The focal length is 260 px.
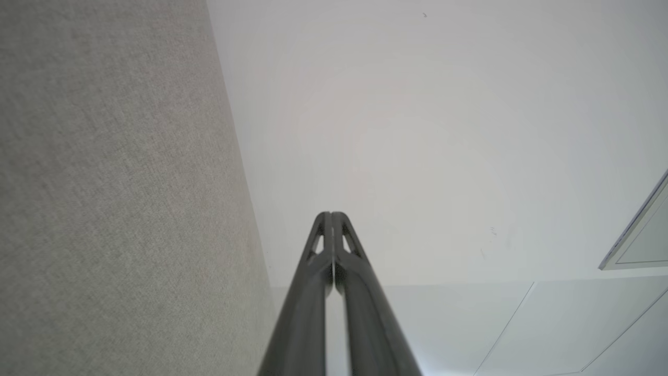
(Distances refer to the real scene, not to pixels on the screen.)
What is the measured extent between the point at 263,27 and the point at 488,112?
463 millimetres

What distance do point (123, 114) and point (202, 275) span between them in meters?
0.17

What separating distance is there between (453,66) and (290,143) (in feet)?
1.17

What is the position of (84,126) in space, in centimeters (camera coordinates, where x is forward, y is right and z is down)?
(14.4, -14.6, -3.1)

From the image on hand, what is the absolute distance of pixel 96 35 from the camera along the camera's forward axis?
153mm

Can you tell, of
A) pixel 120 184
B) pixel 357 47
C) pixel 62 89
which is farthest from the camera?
pixel 357 47

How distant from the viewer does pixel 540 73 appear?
0.45m

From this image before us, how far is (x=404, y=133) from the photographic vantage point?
0.54m

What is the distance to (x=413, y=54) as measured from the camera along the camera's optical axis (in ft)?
1.55

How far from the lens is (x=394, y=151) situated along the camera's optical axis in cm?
56.1

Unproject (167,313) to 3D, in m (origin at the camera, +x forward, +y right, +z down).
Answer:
(0.208, -0.138, 0.113)

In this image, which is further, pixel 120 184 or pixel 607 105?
pixel 607 105

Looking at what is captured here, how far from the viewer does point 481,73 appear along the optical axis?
46.9cm

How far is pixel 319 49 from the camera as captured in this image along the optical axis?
0.48 meters

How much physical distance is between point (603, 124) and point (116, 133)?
2.556 ft

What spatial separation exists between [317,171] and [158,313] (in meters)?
0.43

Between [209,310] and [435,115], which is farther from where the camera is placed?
[435,115]

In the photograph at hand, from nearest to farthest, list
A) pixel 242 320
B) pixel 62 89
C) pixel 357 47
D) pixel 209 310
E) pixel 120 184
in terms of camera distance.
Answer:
pixel 62 89, pixel 120 184, pixel 209 310, pixel 242 320, pixel 357 47

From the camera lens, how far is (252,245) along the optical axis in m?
0.43

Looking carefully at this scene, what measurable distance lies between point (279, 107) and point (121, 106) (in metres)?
0.38

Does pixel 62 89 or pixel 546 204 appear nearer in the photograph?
pixel 62 89

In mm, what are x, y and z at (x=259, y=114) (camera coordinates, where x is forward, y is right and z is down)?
(542, -156, -137)

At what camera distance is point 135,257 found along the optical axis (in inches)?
7.00
